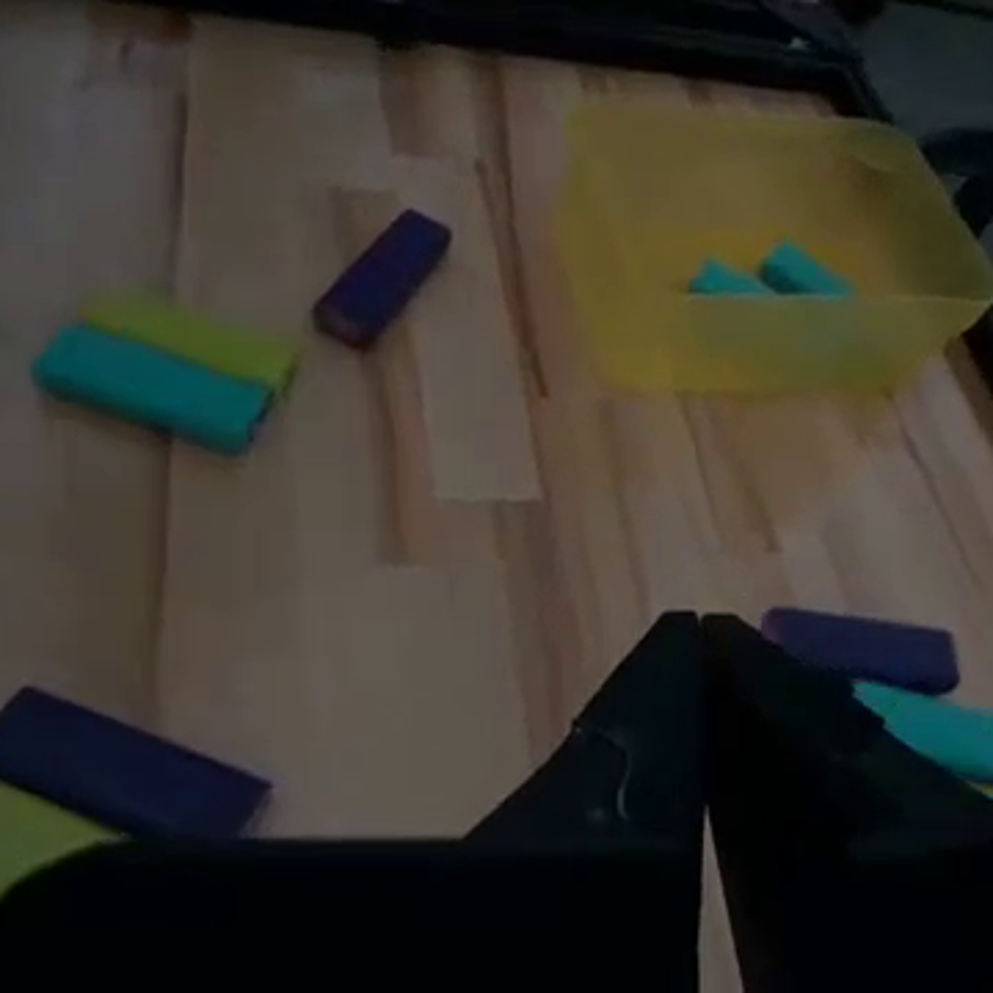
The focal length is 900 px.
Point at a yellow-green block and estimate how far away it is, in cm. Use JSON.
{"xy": [249, 357], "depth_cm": 33.3}
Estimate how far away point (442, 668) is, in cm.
30.4
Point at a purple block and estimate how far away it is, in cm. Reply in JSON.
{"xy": [359, 307], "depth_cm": 36.4}
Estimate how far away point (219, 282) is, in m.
0.367
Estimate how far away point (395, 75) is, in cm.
47.5
